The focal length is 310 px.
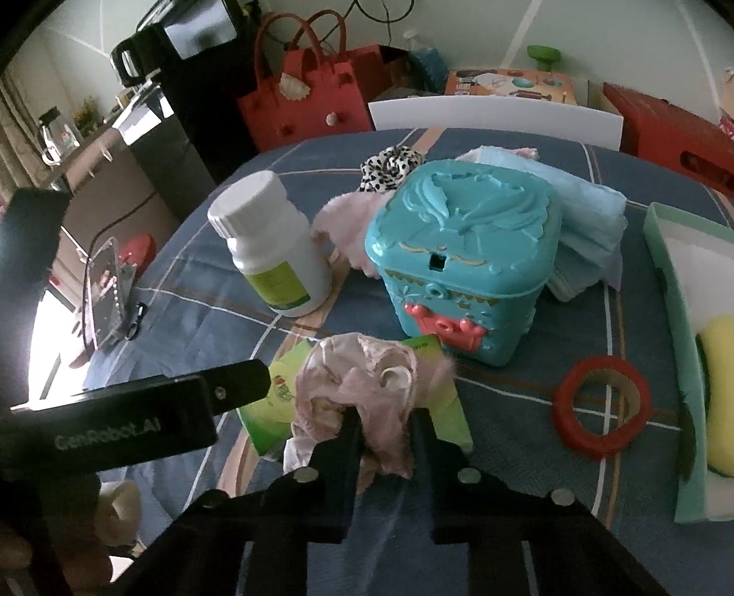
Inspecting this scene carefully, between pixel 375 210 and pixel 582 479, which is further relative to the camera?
pixel 375 210

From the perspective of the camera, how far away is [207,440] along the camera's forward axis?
0.225 feet

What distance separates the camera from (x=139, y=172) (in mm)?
661

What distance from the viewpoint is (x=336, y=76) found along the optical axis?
0.430 meters

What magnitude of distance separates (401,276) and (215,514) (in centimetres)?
10.8

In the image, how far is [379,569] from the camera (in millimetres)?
107

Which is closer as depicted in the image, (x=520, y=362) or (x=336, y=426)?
(x=336, y=426)

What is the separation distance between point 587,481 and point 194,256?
417 millimetres

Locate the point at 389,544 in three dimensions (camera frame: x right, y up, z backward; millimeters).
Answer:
(9, -118, -114)

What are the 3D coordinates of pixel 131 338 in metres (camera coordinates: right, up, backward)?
(-0.275, -0.037, -0.282)

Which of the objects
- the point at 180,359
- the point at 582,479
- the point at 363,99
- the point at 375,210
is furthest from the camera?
the point at 363,99

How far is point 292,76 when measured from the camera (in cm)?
46.6

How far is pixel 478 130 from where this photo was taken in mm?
365

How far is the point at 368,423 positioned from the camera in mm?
112

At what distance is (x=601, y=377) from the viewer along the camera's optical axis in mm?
129

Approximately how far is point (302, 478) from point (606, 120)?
51.6 cm

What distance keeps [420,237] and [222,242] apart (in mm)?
286

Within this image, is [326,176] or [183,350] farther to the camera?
[326,176]

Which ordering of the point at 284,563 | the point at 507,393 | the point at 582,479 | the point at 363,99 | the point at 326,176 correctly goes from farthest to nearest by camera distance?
the point at 363,99
the point at 326,176
the point at 507,393
the point at 582,479
the point at 284,563

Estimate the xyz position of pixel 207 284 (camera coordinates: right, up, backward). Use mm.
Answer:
(-166, 17, -293)

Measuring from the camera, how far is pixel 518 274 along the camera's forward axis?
0.100m

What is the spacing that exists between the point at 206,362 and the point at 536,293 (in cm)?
23.7

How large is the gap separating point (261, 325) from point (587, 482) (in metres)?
0.242
